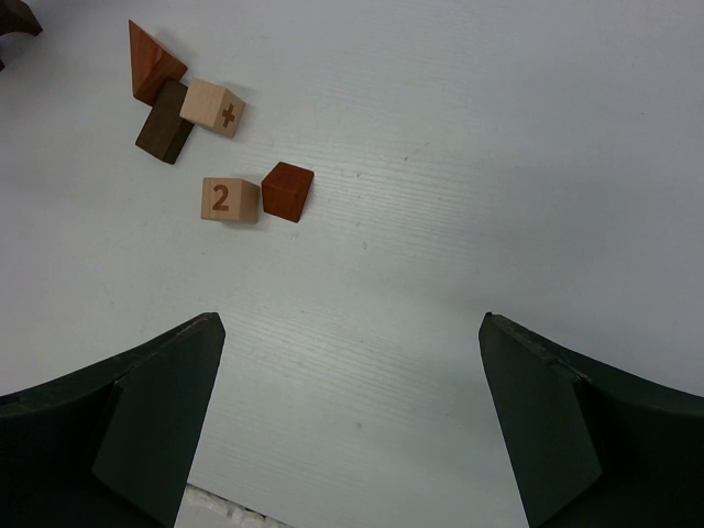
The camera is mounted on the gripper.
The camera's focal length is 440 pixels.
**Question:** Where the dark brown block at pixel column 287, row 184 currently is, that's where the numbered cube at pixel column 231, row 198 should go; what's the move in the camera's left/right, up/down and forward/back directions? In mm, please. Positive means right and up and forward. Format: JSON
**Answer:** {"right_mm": 39, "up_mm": 11, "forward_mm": 4}

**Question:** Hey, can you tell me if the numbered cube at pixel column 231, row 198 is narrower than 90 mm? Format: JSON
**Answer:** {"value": true}

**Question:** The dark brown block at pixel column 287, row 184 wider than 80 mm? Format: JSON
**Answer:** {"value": false}

